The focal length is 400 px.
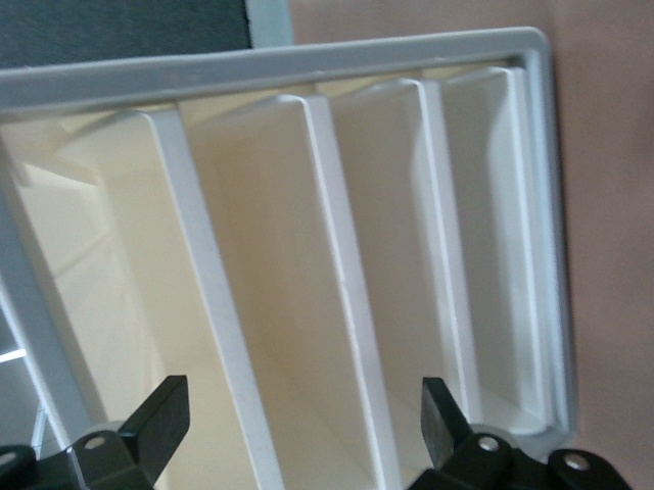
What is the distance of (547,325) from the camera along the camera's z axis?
0.271m

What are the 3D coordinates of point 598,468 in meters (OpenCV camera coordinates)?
(0.064, 0.053, 0.094)

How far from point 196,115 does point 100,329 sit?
147 millimetres

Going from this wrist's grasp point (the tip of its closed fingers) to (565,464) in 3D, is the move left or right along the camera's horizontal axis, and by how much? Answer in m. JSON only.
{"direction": "right", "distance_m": 0.068}

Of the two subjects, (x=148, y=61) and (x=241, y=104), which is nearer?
(x=148, y=61)

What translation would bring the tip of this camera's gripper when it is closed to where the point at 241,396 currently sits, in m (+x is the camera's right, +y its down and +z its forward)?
(-0.031, 0.006, 0.019)

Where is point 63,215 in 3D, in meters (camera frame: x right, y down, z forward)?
(-0.152, -0.019, 0.224)

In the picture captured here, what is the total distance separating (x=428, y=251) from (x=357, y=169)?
0.075 meters

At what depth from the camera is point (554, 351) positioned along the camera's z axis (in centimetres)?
27.4

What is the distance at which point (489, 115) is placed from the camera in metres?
0.254

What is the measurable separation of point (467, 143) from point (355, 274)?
0.139 m

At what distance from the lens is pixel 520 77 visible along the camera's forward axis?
0.764ft

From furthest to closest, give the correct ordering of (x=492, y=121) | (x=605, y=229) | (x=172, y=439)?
(x=492, y=121) > (x=605, y=229) > (x=172, y=439)

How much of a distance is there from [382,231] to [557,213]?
11.3cm

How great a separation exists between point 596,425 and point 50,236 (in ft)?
1.147

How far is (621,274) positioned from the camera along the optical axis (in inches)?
9.13

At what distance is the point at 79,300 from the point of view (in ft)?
0.666

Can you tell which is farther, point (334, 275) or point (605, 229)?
point (605, 229)

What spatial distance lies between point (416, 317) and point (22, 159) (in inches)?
9.26

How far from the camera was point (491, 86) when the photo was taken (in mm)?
243

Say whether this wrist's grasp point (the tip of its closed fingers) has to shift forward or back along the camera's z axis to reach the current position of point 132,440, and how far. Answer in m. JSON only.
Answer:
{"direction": "back", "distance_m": 0.052}

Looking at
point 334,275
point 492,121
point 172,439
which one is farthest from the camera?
point 492,121

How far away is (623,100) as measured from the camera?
0.684ft

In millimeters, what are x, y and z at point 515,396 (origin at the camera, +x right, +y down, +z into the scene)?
(143, 114, 303)

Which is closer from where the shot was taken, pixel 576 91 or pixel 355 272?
pixel 355 272

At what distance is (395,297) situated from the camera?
11.52 inches

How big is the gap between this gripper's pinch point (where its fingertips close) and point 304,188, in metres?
0.109
